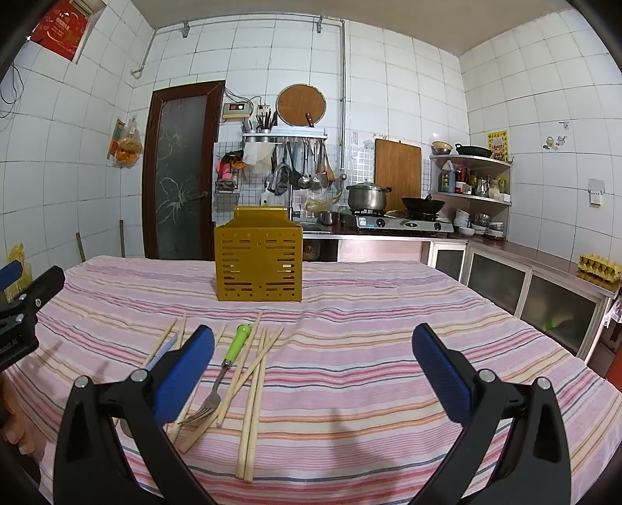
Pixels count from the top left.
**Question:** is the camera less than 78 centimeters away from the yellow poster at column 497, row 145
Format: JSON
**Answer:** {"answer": false}

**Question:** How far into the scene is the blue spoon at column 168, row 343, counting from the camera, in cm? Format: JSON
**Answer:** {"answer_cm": 26}

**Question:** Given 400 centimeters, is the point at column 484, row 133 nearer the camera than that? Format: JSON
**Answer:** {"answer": true}

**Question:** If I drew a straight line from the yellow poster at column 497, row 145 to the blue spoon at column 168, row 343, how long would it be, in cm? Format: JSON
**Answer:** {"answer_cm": 244}

